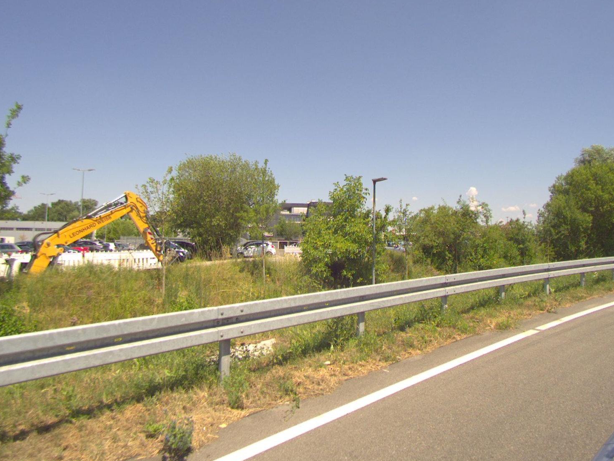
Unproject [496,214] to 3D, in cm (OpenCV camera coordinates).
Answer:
(1222, -99, 2701)

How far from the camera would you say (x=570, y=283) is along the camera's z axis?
10.2m

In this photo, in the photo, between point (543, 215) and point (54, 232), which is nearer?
point (54, 232)

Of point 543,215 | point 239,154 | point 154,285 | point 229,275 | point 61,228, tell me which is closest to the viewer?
point 154,285

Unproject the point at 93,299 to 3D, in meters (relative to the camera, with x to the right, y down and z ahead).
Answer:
(-5.83, 1.81, 11.24)

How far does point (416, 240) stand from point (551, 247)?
16538 mm

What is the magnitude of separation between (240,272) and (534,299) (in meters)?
9.82

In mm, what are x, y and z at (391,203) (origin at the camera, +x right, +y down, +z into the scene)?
(3372, -1049, 16663)

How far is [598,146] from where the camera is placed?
40.1 m

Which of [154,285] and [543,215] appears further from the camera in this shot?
[543,215]

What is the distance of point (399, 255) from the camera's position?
2153 cm

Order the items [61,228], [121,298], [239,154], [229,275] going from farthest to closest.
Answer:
1. [239,154]
2. [61,228]
3. [229,275]
4. [121,298]

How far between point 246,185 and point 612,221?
30.3 meters

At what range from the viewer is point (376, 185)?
16841 millimetres

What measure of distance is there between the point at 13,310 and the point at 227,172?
2686cm

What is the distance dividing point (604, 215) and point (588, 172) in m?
4.77

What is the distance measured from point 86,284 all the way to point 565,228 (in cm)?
3449

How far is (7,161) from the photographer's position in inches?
395

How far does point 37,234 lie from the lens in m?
14.8

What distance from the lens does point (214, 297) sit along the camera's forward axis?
43.1 feet

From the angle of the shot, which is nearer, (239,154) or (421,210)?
(421,210)

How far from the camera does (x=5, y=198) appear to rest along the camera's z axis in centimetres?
970

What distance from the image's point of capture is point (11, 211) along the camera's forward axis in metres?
9.97
